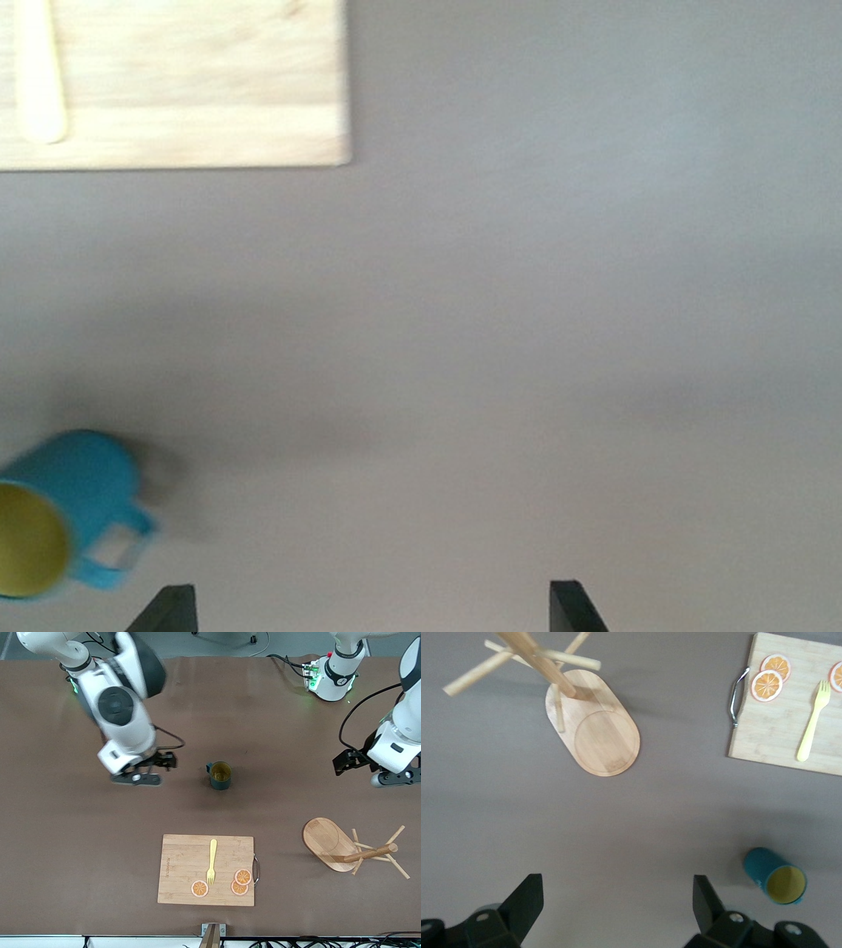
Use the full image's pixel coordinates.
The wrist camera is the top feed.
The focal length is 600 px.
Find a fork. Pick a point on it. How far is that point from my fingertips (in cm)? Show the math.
Where the fingertips would meet: pixel (374, 591), depth ≈ 16.4 cm
Fork: pixel (38, 70), depth ≈ 36.1 cm
Forward = object depth - fingertip depth = 36.1 - 16.4 = 19.7 cm
Right of the fingertips ≈ -21.7 cm
Down from the fingertips ≈ -24.5 cm
Straight-line distance = √(forward² + right² + down²) = √(19.7² + (-21.7)² + (-24.5)²) = 38.2 cm
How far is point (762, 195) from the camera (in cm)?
41.5
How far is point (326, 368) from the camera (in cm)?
43.0
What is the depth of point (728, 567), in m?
0.484
